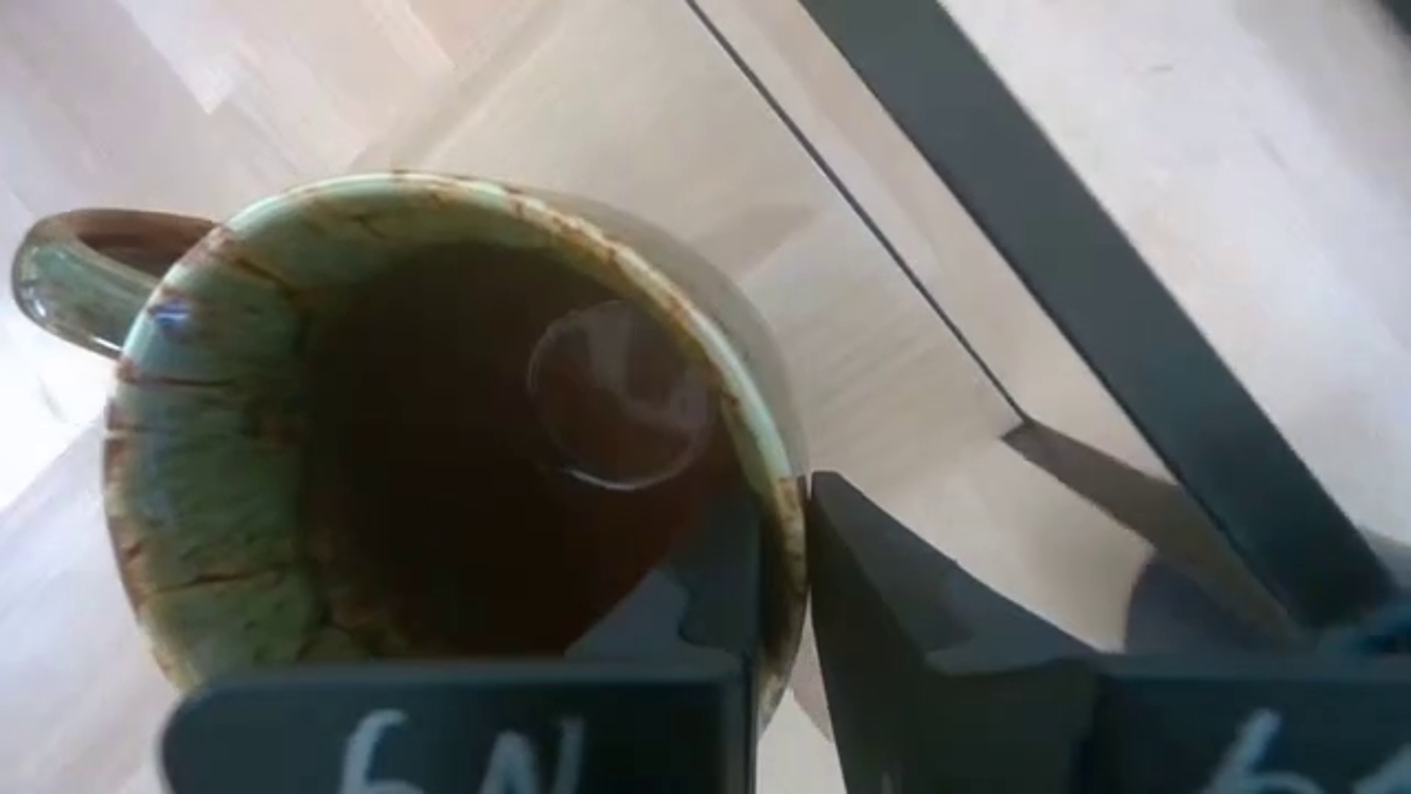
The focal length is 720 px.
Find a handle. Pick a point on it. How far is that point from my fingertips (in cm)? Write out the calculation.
Where the fingertips would meet: pixel (773, 520), depth ≈ 10.9 cm
Handle: pixel (67, 265), depth ≈ 10.8 cm
Ahead = object depth - fingertip depth = 10.8 - 10.9 = -0.1 cm
Right of the fingertips ≈ -10.7 cm
Down from the fingertips ≈ -3.9 cm
Straight-line distance = √(ahead² + right² + down²) = √((-0.1)² + (-10.7)² + (-3.9)²) = 11.4 cm
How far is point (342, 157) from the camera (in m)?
0.279
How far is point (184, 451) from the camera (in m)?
0.111
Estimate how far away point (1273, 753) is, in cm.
3.6
